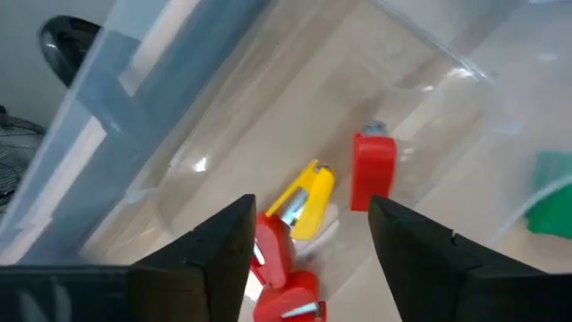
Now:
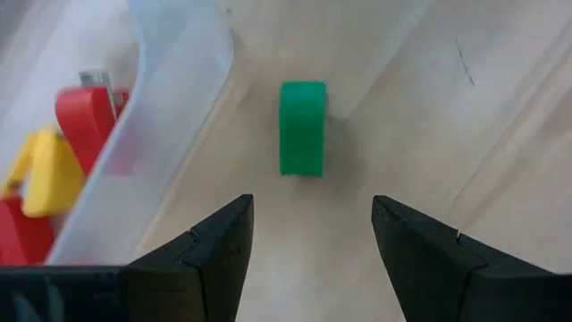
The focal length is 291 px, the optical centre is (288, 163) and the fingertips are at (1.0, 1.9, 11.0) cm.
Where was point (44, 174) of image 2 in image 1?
[317, 208]
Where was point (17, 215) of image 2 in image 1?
[282, 239]
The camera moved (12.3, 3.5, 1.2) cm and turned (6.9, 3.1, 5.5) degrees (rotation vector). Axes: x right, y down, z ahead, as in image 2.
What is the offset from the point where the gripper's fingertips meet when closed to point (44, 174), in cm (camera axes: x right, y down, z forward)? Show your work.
In image 1: (317, 208)
Lens distortion: small
With the camera's turn undone = (317, 208) rotated by (-6.9, -3.1, -5.5) degrees = (308, 242)
Disparity in x = 308 - 44 = 264 px
Pixels from centre = 308 - 288 = 20 px
Depth = (focal length · move right - pixels from centre · move ahead) / disparity = (291 · 12.3 - 20 · 1.2) / 264 = (3579.3 - 24) / 264 = 3555.3 / 264 = 13.5 cm
Right of the camera ≈ -11.5 cm
Down from the camera ≈ 0.5 cm
From the fingertips = (right, down, depth) - fingertips = (-11.5, 0.5, 13.5) - (1.0, 1.9, 11.0) = (-12.5, -1.4, 2.5) cm
Between the fingers? no
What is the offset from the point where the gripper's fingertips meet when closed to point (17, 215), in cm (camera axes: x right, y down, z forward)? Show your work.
In image 1: (282, 239)
Lens distortion: small
With the camera's turn undone = (282, 239) rotated by (-6.9, -3.1, -5.5) degrees = (275, 279)
Disparity in x = 275 - 17 = 258 px
Pixels from centre = 275 - 288 = -13 px
Depth = (focal length · move right - pixels from centre · move ahead) / disparity = (291 · 12.3 - (-13) · 1.2) / 258 = (3579.3 - (-15.6)) / 258 = 3594.9 / 258 = 13.9 cm
Right of the camera ≈ -13.1 cm
Down from the camera ≈ 2.5 cm
From the fingertips = (right, down, depth) - fingertips = (-13.1, 2.5, 13.9) - (1.0, 1.9, 11.0) = (-14.1, 0.6, 2.9) cm
Between the fingers? no
